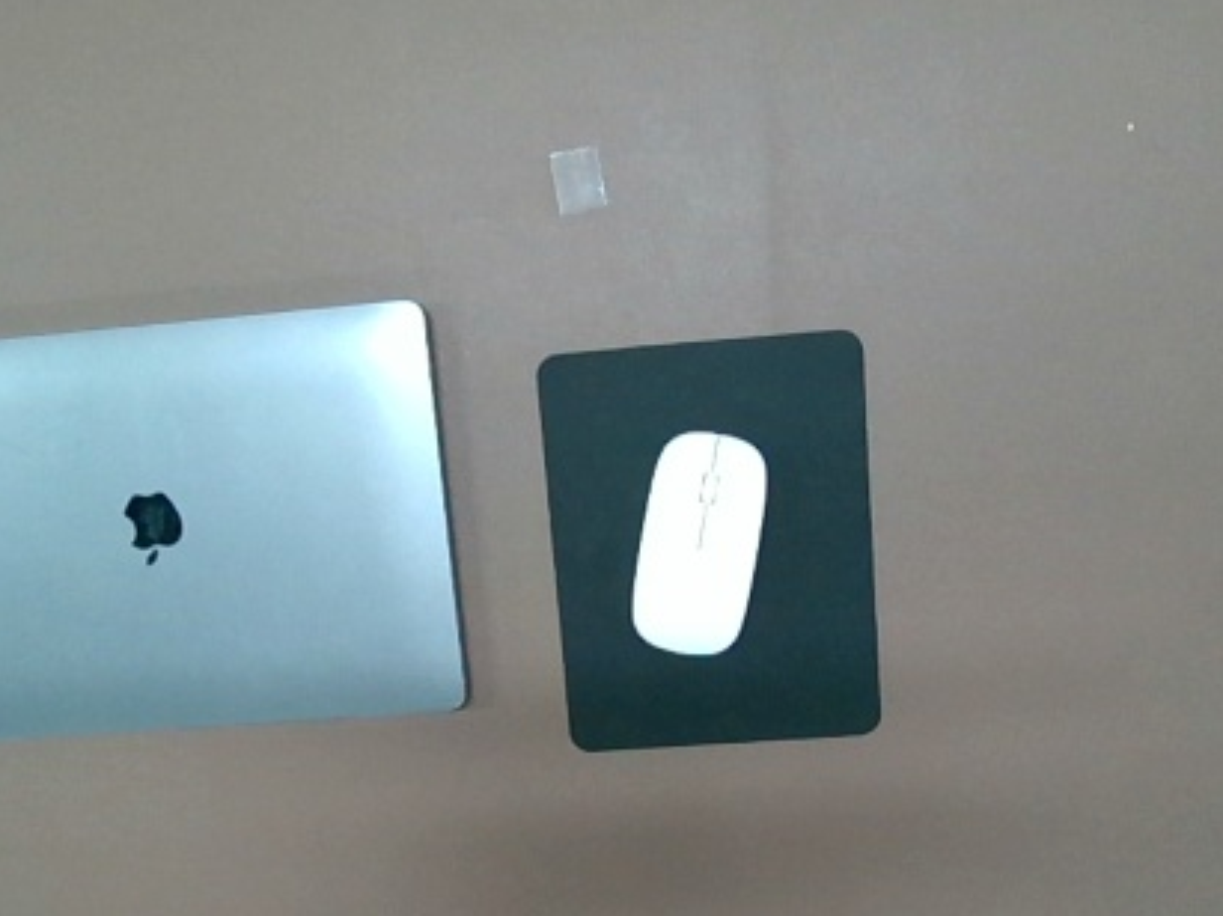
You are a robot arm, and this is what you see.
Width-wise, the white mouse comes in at 0.061 metres.
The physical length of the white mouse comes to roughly 0.114 metres.
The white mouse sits 0.592 metres from the camera.
